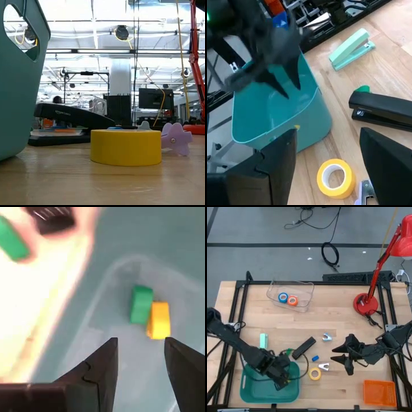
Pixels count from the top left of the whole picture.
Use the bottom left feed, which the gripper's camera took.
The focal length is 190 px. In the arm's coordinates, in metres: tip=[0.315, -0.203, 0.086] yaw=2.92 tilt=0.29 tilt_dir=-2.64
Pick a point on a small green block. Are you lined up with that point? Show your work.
Small green block: at (140, 304)
Where the gripper would land: (114, 316)
Error right in the image ≈ 0.021 m
Error up in the image ≈ 0.015 m
Image right, in the arm's axes = (cos(yaw), sin(yaw)) = (cos(2.92), sin(2.92)) = (-0.976, 0.220)
Image up, in the arm's axes = (-sin(yaw), cos(yaw)) = (-0.220, -0.976)
Move = error right * image right + error up * image up = 0.021 * (-0.976, 0.220) + 0.015 * (-0.220, -0.976) = (-0.024, -0.010) m
New position = tip + move = (0.315, -0.203) + (-0.024, -0.010) = (0.291, -0.213) m
Distance to move = sqrt((-0.024)^2 + (-0.010)^2) = 0.026 m
Lined up (within 0.02 m)? 0.026 >= 0.02, so no
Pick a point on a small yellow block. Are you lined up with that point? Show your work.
Small yellow block: at (159, 320)
Where the gripper would land: (114, 316)
Error right in the image ≈ 0.038 m
Error up in the image ≈ 0.000 m
Image right, in the arm's axes = (cos(yaw), sin(yaw)) = (cos(2.92), sin(2.92)) = (-0.976, 0.220)
Image up, in the arm's axes = (-sin(yaw), cos(yaw)) = (-0.220, -0.976)
Move = error right * image right + error up * image up = 0.038 * (-0.976, 0.220) + 0.000 * (-0.220, -0.976) = (-0.037, 0.008) m
New position = tip + move = (0.315, -0.203) + (-0.037, 0.008) = (0.278, -0.195) m
Distance to move = sqrt((-0.037)^2 + 0.008^2) = 0.038 m
Lined up (within 0.02 m)? 0.038 >= 0.02, so no
